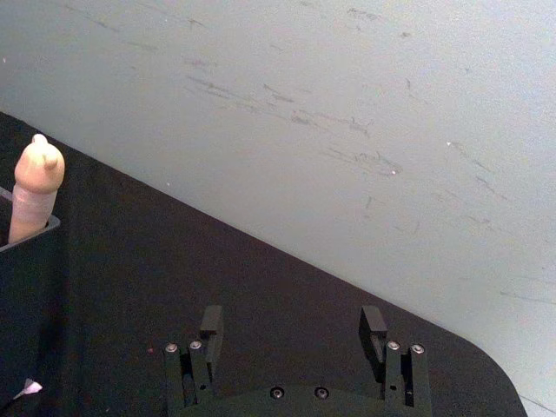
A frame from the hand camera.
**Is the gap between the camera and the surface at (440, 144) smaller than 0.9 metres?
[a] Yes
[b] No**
a

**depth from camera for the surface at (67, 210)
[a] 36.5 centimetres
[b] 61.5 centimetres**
a

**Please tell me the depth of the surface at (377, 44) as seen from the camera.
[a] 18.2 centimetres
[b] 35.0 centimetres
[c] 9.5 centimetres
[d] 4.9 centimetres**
b

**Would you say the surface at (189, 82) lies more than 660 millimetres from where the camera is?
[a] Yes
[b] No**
b

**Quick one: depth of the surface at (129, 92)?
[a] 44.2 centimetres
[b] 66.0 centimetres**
a

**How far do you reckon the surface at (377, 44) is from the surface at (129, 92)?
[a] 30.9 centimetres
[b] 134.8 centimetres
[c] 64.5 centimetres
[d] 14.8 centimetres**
a

